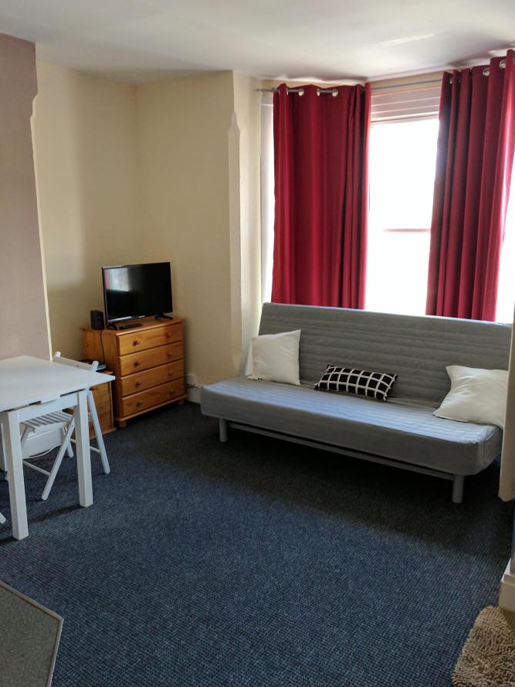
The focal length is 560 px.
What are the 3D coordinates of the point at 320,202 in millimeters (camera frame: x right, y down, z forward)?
(481, -1066, 4256)

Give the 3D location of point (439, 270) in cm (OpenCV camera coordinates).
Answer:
(124, -50, 382)

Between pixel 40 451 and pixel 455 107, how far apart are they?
11.6 ft

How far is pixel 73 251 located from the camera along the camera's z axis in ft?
14.0

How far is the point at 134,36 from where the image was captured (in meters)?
3.24

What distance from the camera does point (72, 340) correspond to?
4.34 meters

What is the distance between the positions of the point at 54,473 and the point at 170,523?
0.75 meters

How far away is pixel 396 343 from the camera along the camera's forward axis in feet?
12.1

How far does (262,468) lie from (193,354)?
152 centimetres

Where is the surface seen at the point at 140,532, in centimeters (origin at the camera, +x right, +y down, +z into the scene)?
(-57, 93, 277)

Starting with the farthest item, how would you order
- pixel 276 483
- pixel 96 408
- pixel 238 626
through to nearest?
pixel 96 408 → pixel 276 483 → pixel 238 626

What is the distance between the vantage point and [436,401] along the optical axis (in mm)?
3489

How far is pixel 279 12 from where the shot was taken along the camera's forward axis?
2.84m

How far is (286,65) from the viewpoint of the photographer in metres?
3.83

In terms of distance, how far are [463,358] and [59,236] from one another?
2.94 m

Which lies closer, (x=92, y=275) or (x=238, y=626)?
(x=238, y=626)

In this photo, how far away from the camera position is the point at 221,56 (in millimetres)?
3657

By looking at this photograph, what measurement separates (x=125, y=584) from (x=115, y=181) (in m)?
3.21

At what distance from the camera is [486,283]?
359cm

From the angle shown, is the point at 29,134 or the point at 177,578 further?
the point at 29,134

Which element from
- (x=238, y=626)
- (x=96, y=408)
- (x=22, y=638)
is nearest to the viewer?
(x=22, y=638)

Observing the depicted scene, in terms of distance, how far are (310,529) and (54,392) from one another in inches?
56.3

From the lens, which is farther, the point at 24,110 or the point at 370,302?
the point at 370,302
